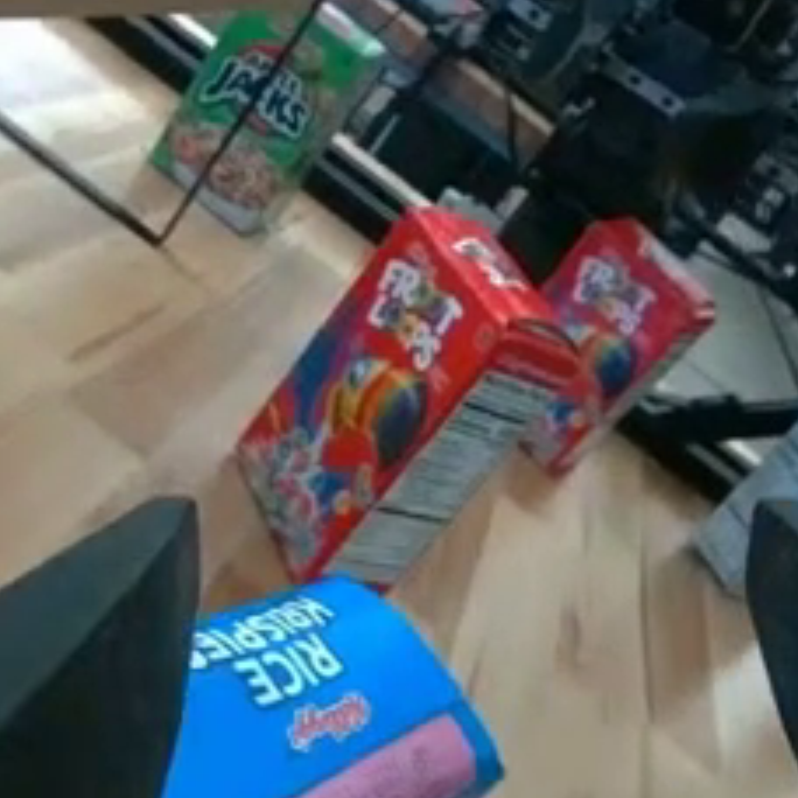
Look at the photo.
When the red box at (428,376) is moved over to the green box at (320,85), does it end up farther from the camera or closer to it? farther
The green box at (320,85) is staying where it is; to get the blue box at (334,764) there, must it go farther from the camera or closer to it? farther
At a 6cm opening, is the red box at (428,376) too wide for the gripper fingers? yes
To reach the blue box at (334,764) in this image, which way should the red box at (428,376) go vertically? down
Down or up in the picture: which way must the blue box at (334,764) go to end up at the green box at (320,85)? up
